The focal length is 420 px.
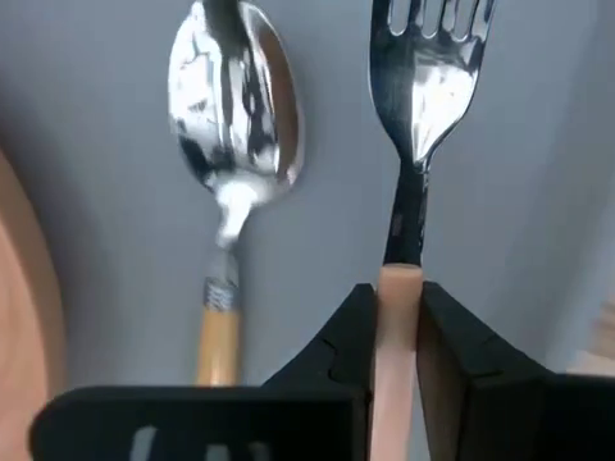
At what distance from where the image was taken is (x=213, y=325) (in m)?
0.16

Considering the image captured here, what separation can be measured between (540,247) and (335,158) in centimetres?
7.6

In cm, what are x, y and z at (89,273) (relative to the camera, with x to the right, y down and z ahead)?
(-8.7, 1.7, 17.4)

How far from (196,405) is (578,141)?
0.436ft

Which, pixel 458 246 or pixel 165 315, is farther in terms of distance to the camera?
pixel 165 315

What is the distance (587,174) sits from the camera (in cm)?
12.4

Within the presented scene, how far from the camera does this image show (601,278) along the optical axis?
13.5 cm

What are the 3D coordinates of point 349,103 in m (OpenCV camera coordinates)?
(0.014, -0.041, 0.133)

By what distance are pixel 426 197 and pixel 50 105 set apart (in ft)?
0.44

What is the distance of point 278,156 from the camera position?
0.14m

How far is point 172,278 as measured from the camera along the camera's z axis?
16.8 cm

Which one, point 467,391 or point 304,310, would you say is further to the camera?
point 304,310

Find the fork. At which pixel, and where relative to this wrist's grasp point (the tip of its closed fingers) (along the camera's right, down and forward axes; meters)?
(428,77), offset (0.007, -0.054, -0.015)

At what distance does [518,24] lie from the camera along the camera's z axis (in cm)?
11.4

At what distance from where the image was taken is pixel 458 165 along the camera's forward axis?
132 millimetres

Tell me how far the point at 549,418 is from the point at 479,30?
0.08 meters

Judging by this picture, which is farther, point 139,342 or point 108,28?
point 139,342

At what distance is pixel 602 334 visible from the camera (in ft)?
0.46

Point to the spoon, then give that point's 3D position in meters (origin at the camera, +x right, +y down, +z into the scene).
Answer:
(236, 128), at (-0.022, -0.032, 0.134)
